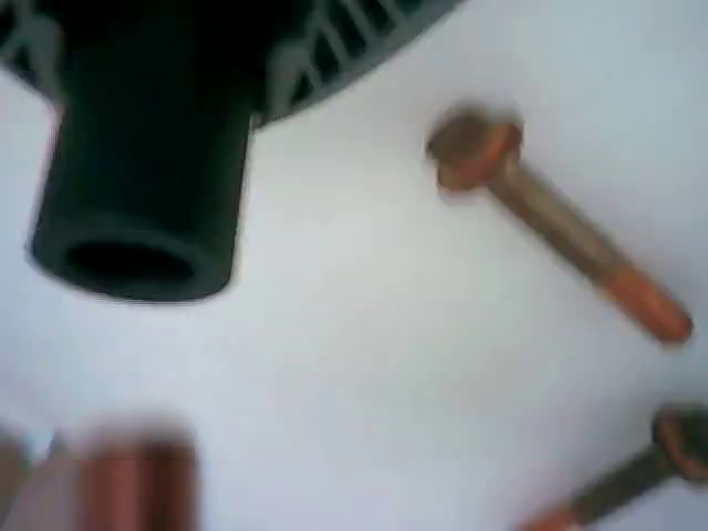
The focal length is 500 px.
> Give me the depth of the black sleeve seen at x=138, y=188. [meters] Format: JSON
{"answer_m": 0.056}
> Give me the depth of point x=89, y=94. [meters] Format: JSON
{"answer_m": 0.061}
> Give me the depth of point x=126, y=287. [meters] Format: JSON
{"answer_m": 0.065}
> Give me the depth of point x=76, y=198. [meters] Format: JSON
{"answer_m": 0.056}
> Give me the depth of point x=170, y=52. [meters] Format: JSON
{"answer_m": 0.063}
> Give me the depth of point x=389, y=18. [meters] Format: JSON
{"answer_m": 0.070}
